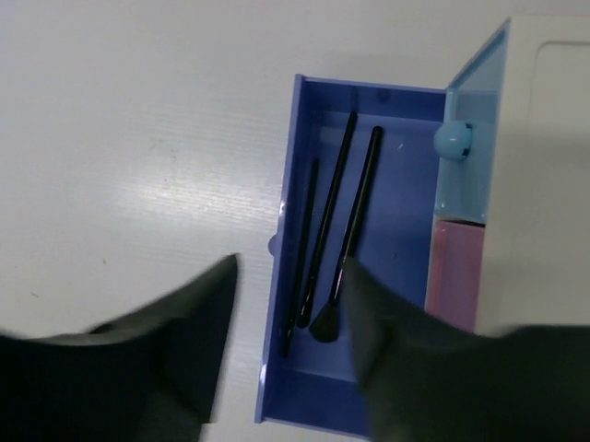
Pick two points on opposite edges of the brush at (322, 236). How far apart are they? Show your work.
Physical size ≈ 17.8 cm
Opposite edges: (301, 327), (352, 112)
Size in the image = sqrt((352 - 301)^2 + (327 - 112)^2) = 221 px
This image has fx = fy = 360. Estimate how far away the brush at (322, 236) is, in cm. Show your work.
Depth = focal length * physical size / size in the image = 360 * 17.8 / 221 = 29.0 cm
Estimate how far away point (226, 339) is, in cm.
12.9
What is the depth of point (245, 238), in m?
0.304
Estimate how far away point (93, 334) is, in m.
0.070
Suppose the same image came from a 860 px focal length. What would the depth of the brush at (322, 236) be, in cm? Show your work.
Depth = focal length * physical size / size in the image = 860 * 17.8 / 221 = 69.3 cm
